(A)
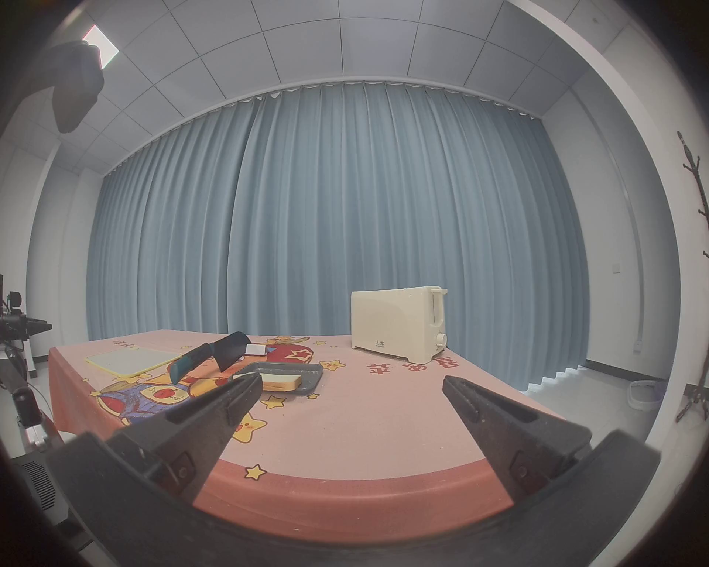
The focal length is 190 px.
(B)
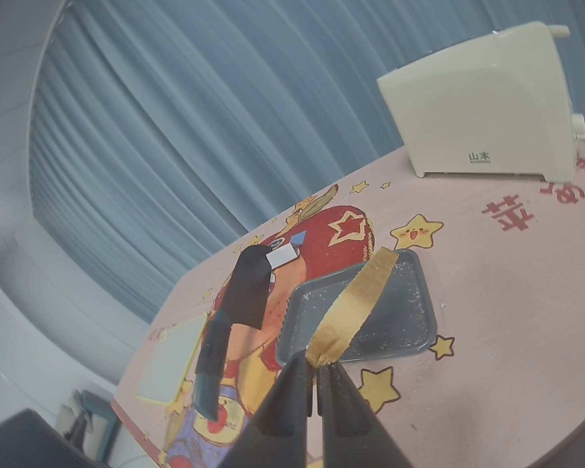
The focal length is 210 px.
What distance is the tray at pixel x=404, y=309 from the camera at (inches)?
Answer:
I'd estimate 5.9 in.
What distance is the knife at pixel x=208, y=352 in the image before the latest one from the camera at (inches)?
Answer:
Maybe 11.3 in.
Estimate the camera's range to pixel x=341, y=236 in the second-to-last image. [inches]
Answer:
Roughly 46.2 in.
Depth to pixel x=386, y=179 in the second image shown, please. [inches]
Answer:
I'd estimate 13.2 in.
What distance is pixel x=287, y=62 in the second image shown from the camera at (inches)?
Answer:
Pixel x=287, y=62 in the second image shown sits about 27.8 in away.
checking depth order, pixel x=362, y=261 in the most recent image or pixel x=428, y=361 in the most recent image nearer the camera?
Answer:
pixel x=428, y=361 in the most recent image
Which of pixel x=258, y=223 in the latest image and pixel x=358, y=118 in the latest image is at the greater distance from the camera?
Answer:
Looks like pixel x=258, y=223 in the latest image.
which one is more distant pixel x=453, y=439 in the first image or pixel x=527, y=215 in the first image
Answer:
Farther: pixel x=527, y=215 in the first image
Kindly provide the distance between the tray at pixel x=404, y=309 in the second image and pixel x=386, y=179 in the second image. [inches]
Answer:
roughly 10.1 in
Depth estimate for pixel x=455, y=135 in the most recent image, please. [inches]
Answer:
I'd say 7.2 in.
